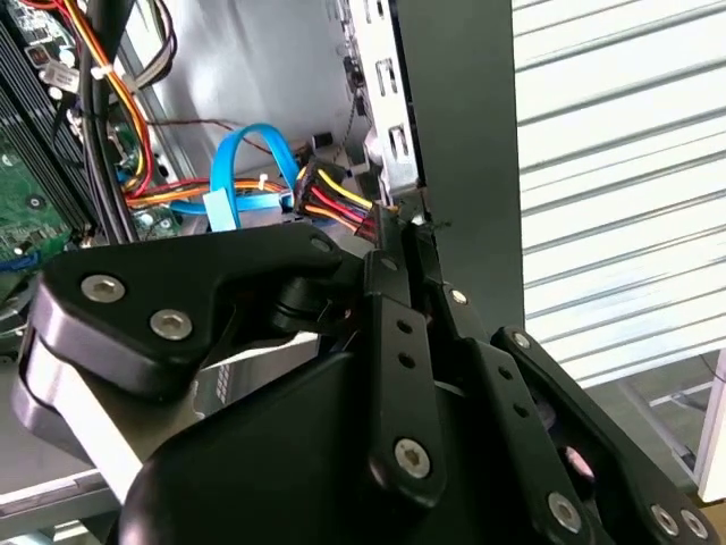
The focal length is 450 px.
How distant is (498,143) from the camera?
0.161 metres

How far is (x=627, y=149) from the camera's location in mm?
364

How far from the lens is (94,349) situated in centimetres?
6.7

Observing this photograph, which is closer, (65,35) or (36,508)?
(36,508)

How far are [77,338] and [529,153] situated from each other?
35.3cm

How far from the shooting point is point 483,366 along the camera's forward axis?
9.2 centimetres

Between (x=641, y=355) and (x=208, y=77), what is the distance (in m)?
0.515

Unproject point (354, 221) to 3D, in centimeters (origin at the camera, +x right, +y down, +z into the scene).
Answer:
(-0.3, -1.9, 17.7)

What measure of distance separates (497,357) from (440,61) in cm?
9.8

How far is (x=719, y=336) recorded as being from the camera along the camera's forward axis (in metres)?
0.499

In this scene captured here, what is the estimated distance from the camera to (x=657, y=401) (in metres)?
1.077

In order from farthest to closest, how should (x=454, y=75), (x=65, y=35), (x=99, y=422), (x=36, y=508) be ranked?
(x=65, y=35), (x=36, y=508), (x=454, y=75), (x=99, y=422)

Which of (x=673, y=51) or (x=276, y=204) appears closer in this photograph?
(x=276, y=204)

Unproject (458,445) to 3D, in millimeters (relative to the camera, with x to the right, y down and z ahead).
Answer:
(17, 31, 79)

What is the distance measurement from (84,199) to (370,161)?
0.638ft

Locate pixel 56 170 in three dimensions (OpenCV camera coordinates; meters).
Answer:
(-0.198, -0.064, 0.288)

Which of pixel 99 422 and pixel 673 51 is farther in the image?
pixel 673 51

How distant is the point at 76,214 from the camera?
30.4 cm

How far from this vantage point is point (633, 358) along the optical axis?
19.66 inches

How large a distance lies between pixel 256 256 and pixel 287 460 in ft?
0.157

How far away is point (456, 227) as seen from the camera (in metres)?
0.177

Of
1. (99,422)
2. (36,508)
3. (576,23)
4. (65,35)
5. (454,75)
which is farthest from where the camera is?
(576,23)

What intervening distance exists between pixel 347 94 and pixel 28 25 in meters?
0.186
